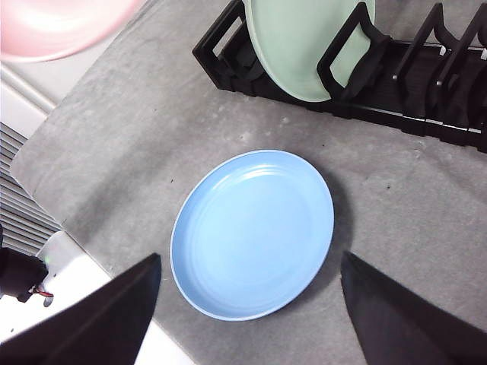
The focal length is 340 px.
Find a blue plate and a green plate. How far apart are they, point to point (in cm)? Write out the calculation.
Blue plate: pixel (253, 232), depth ≈ 39.2 cm
Green plate: pixel (304, 46), depth ≈ 40.4 cm
Difference in the image plane ≈ 22.6 cm
Depth difference = 40.4 - 39.2 = 1.2 cm
Distance = sqrt(difference in the image plane^2 + depth difference^2) = sqrt(22.6^2 + 1.2^2) = 22.6 cm
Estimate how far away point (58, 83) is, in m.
1.422
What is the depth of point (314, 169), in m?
0.368
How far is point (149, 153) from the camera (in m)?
0.565
